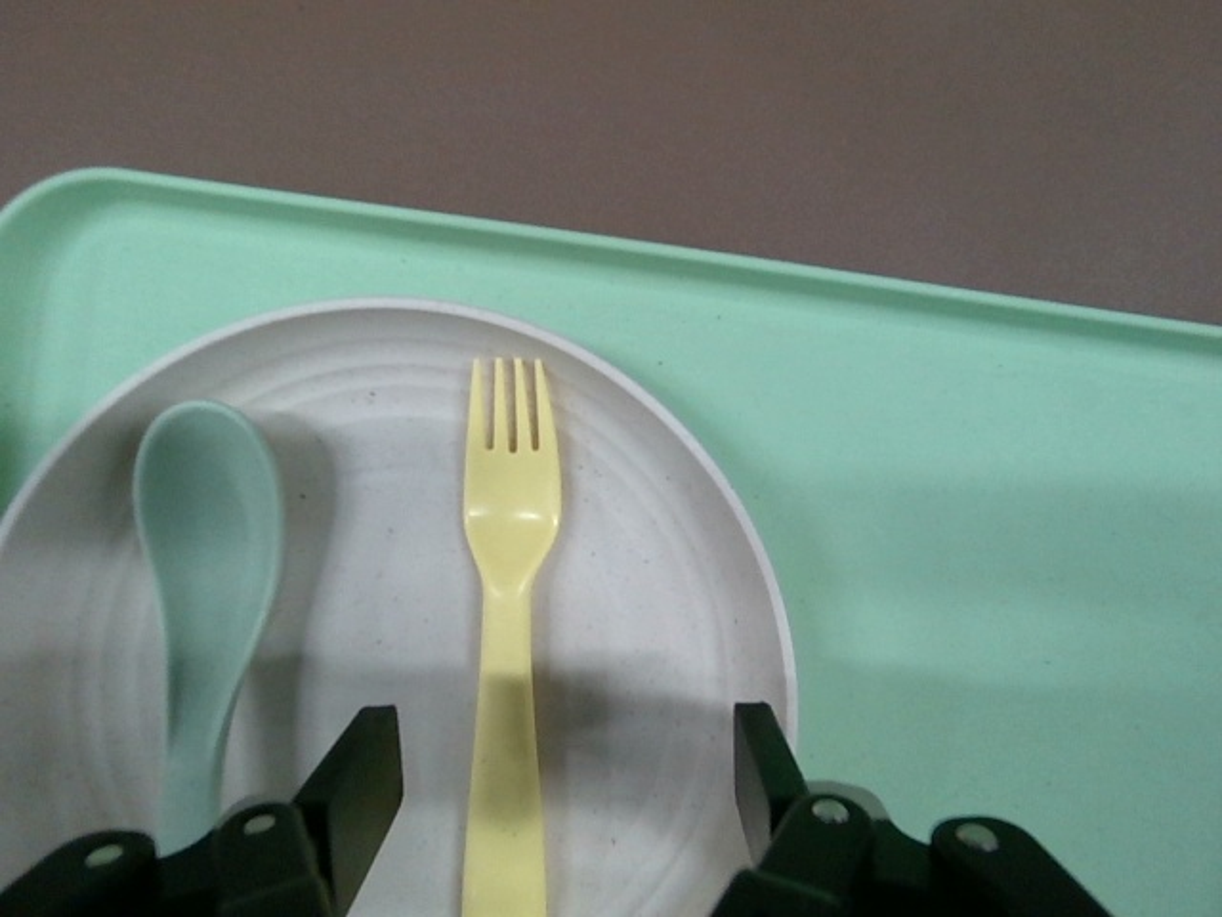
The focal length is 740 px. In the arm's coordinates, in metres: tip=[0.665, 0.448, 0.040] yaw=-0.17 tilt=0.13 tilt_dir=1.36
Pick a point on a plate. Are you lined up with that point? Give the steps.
Plate: at (650, 574)
Where the gripper would land: (573, 686)
Gap right in the image ≈ 0.021 m
Gap up in the image ≈ 0.030 m
Image right, in the arm's axes = (cos(yaw), sin(yaw)) = (cos(-0.17), sin(-0.17)) = (0.986, -0.169)
Image up, in the arm's axes = (-sin(yaw), cos(yaw)) = (0.169, 0.986)
Move = gap right × image right + gap up × image up = 0.021 × (0.986, -0.169) + 0.030 × (0.169, 0.986) = (0.026, 0.026) m
Goal = tip + move = (0.665, 0.448) + (0.026, 0.026) = (0.691, 0.474) m
Distance to move = √(0.026² + 0.026²) = 0.037 m
Lined up (within 0.02 m)? 0.037 ≥ 0.02, so no
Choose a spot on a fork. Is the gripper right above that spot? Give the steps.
Fork: at (506, 631)
Where the gripper would land: (573, 686)
Gap right in the image ≈ -0.016 m
Gap up in the image ≈ 0.018 m
Image right, in the arm's axes = (cos(yaw), sin(yaw)) = (cos(-0.17), sin(-0.17)) = (0.986, -0.169)
Image up, in the arm's axes = (-sin(yaw), cos(yaw)) = (0.169, 0.986)
Move = gap right × image right + gap up × image up = -0.016 × (0.986, -0.169) + 0.018 × (0.169, 0.986) = (-0.013, 0.020) m
Goal = tip + move = (0.665, 0.448) + (-0.013, 0.020) = (0.652, 0.468) m
Distance to move = √((-0.013)² + 0.020²) = 0.024 m
Lined up (within 0.02 m)? 0.024 ≥ 0.02, so no
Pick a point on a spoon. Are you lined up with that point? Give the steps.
Spoon: at (201, 554)
Where the gripper would land: (573, 686)
Gap right in the image ≈ -0.091 m
Gap up in the image ≈ 0.039 m
Image right, in the arm's axes = (cos(yaw), sin(yaw)) = (cos(-0.17), sin(-0.17)) = (0.986, -0.169)
Image up, in the arm's axes = (-sin(yaw), cos(yaw)) = (0.169, 0.986)
Move = gap right × image right + gap up × image up = -0.091 × (0.986, -0.169) + 0.039 × (0.169, 0.986) = (-0.083, 0.054) m
Goal = tip + move = (0.665, 0.448) + (-0.083, 0.054) = (0.582, 0.502) m
Distance to move = √((-0.083)² + 0.054²) = 0.099 m
Lined up (within 0.02 m)? 0.099 ≥ 0.02, so no
